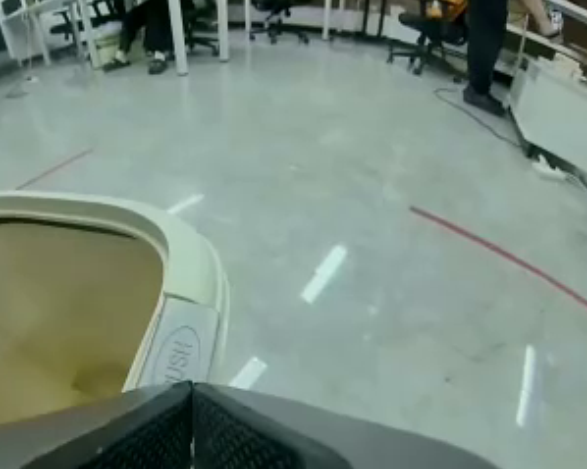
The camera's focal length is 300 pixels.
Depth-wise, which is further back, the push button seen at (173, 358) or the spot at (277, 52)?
The spot at (277, 52) is the farther one.
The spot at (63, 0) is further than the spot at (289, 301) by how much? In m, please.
Estimated 1.11 meters.
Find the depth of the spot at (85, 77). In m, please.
It's 1.86 meters away.
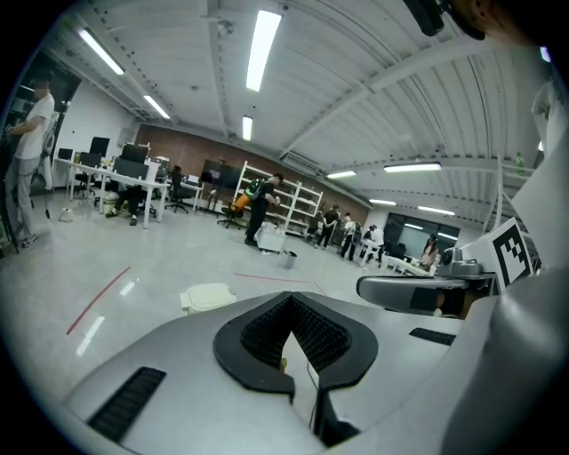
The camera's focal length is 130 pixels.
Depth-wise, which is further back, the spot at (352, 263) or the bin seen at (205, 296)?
The spot at (352, 263) is the farther one.
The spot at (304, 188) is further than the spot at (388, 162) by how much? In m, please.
Estimated 1.99 meters.
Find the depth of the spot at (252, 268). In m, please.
It's 1.84 meters away.
